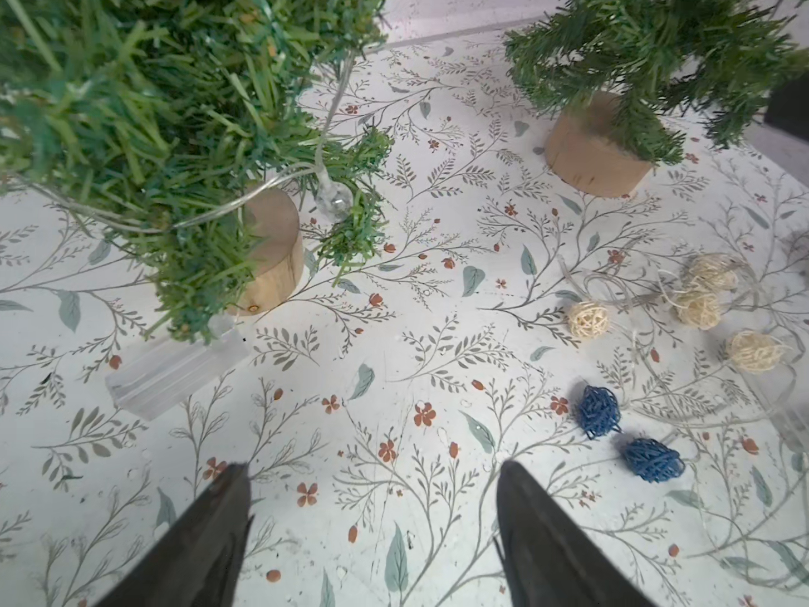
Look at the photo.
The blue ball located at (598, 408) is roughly 0.030 m across.
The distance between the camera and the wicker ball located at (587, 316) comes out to 0.310 m.
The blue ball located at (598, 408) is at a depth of 0.272 m.
